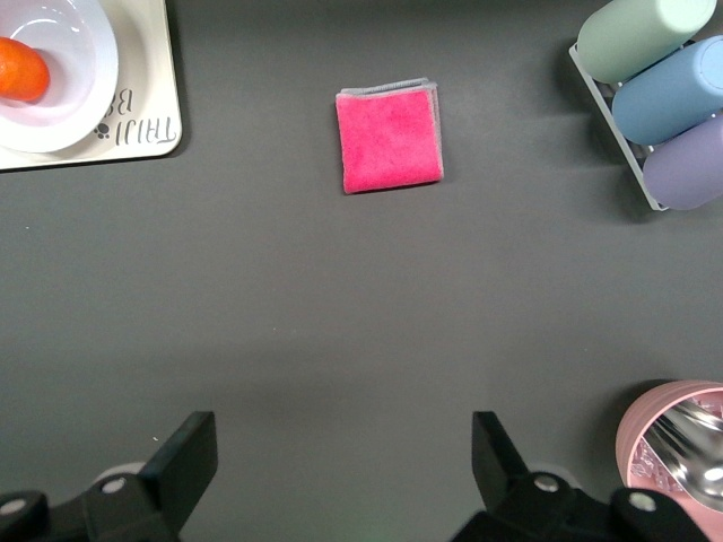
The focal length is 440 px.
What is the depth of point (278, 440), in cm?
60.3
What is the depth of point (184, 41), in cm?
53.9
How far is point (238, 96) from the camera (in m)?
0.54
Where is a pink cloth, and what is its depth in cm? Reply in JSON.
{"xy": [391, 139], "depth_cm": 52.1}
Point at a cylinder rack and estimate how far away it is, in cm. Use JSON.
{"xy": [611, 121], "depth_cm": 50.0}
